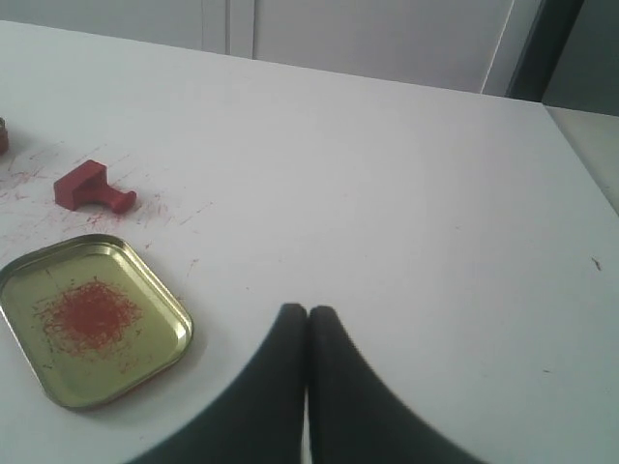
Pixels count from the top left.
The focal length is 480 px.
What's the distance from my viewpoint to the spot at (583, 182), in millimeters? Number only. 491
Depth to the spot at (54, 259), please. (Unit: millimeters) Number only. 333
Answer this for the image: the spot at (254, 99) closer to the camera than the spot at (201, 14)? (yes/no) yes
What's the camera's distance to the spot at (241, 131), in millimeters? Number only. 508
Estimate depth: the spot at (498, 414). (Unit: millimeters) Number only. 276
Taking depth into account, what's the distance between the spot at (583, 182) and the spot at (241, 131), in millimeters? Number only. 357
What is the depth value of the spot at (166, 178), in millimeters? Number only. 428
